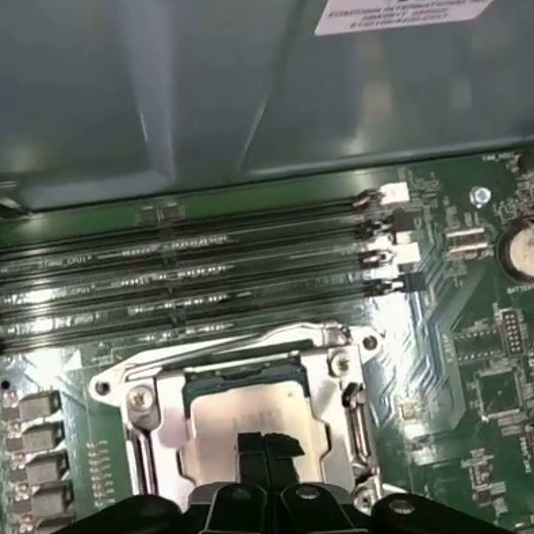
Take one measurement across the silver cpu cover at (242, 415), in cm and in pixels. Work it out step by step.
Real size ≈ 8.3 cm
Edge pixels: (123, 423), (367, 408)
Size in pixels = √((367 − 123)² + (423 − 408)²) = 244 px
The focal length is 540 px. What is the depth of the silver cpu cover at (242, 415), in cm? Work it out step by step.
Depth = focal length × real size ÷ size in pixels = 540 × 8.3 ÷ 244 = 18.4 cm
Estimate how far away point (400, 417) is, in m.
0.190
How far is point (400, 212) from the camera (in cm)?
18.0
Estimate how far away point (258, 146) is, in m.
0.157
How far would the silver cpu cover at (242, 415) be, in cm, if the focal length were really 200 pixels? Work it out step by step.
Depth = focal length × real size ÷ size in pixels = 200 × 8.3 ÷ 244 = 6.8 cm
